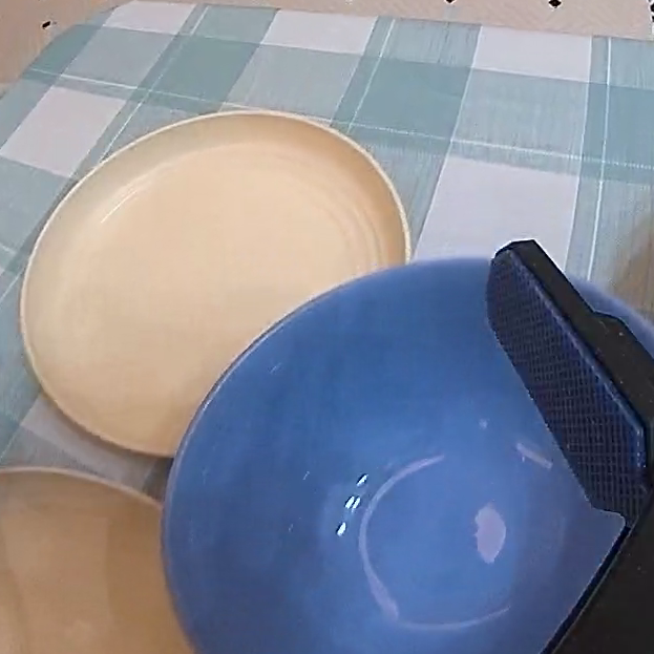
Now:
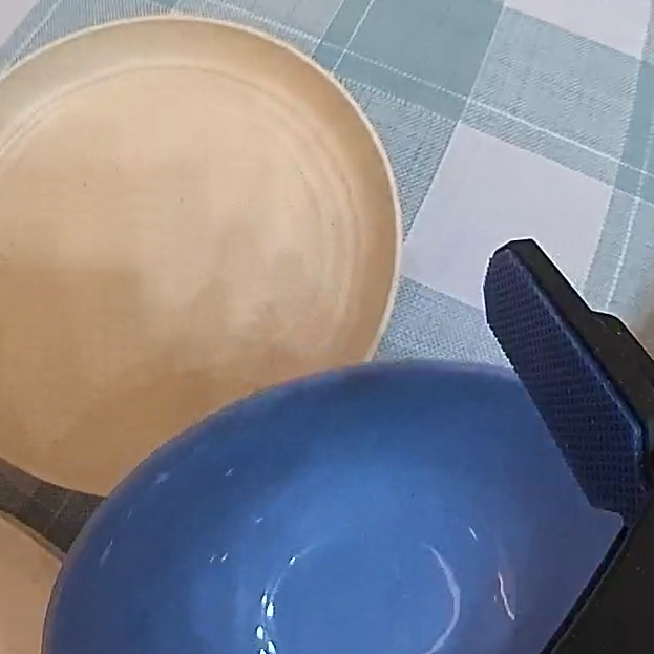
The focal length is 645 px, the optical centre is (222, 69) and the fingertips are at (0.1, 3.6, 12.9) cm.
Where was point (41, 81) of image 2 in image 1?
[117, 179]
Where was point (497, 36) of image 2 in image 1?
[468, 90]
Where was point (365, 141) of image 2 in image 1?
[376, 179]
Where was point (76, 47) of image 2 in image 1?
[142, 150]
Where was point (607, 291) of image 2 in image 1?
[588, 252]
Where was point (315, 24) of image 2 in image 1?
[326, 109]
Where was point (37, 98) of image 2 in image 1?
[112, 193]
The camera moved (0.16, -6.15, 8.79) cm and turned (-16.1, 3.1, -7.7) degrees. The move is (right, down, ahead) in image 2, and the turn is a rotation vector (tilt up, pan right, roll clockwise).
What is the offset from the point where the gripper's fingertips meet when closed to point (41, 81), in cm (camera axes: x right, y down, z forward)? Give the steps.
Match in image 1: (117, 179)
Lens distortion: small
Without the rotation = (117, 179) rotated by (16.1, -3.1, 7.7) degrees = (80, -20)
Parallax in y = -20 - 81 = -101 px
Pixels from centre = -20 - 69 = -89 px
Depth = (focal length · move down - pixels from centre · move ahead) / parallax = (645 · (-6.15) - (-89) · 8.79) / (-101) = (-3966.75 - (-782.31)) / (-101) = -3184.44 / (-101) = 31.5 cm
Right of the camera ≈ -9.1 cm
Down from the camera ≈ 0.6 cm
From the fingertips = (right, down, depth) - fingertips = (-9.1, 0.6, 31.5) - (0.1, 3.6, 12.9) = (-9.2, -3.0, 18.6) cm
Would closing now pinch that exact spot? no
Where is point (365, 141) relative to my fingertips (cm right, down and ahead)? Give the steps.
Match in image 1: (376, 179)
Lens distortion: small
Without the rotation = (376, 179) rotated by (16.1, -3.1, 7.7) degrees = (334, 14)
Parallax in y = 14 - 141 = -127 px
Pixels from centre = 14 - 69 = -55 px
Depth = (focal length · move down - pixels from centre · move ahead) / parallax = (645 · (-6.15) - (-55) · 8.79) / (-127) = (-3966.75 - (-483.45)) / (-127) = -3483.3 / (-127) = 27.4 cm
Right of the camera = (x - centre x) · depth / focal length = (365 - 222) · 27.4 / 645 = 6.1 cm
Down from the camera = (y - centre y) · depth / focal length = (141 - 69) · 27.4 / 645 = 3.1 cm
From the fingertips = (right, down, depth) - fingertips = (6.1, 3.1, 27.4) - (0.1, 3.6, 12.9) = (6.0, -0.5, 14.5) cm
Would closing now pinch that exact spot? no
